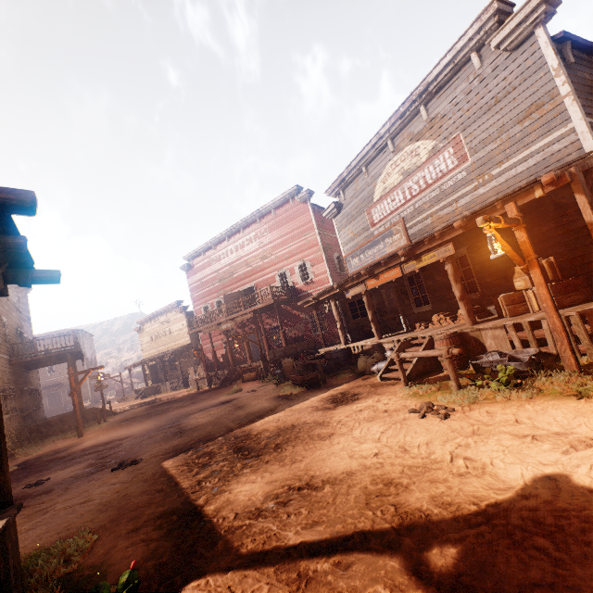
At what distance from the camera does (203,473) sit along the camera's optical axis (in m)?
5.48

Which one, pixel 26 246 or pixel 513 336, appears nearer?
pixel 26 246

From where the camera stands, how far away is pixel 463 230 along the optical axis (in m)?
7.53

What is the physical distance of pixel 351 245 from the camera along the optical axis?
15008 millimetres

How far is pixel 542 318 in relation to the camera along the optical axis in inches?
253

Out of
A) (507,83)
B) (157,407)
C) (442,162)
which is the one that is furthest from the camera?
(157,407)

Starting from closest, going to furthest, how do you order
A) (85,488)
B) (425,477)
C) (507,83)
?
(425,477) → (85,488) → (507,83)

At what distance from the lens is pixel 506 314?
7852 mm

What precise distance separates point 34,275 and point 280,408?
7056 millimetres

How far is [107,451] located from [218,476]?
265 inches

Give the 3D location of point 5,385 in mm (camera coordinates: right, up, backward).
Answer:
(-15088, -4629, -15352)

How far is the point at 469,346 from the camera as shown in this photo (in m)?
8.16

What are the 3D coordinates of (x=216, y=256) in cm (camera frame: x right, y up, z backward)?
(-760, 382, -2812)

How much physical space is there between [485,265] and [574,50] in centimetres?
565

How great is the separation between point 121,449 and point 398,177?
13.6m

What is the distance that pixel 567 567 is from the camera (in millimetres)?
1993

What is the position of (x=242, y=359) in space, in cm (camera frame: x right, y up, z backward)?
(-487, -570, -2662)

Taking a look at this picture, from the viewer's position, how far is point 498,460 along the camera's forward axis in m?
3.35

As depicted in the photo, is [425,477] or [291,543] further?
[425,477]

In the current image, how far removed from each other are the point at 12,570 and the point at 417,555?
3861mm

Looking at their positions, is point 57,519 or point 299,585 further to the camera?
point 57,519

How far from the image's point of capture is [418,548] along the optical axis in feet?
8.11

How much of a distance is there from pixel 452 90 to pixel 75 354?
2495cm
